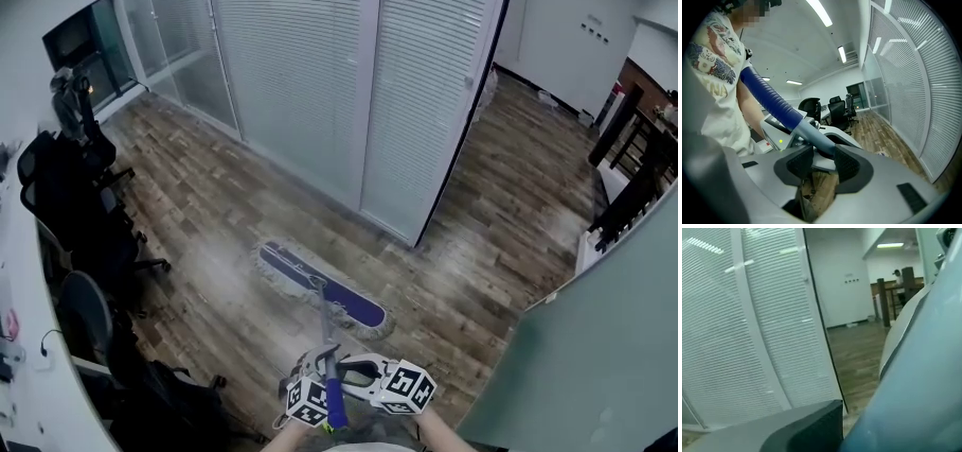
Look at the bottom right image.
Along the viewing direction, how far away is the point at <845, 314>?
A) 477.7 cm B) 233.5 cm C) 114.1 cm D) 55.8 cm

A) 477.7 cm

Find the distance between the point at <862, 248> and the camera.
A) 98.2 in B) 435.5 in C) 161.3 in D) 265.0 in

C) 161.3 in

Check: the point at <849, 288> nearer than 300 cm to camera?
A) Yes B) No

B) No

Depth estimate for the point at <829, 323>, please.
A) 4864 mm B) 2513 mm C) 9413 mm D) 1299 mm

A) 4864 mm

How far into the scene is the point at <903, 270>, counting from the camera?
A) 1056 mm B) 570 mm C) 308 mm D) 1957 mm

D) 1957 mm

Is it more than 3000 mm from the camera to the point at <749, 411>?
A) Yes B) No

B) No

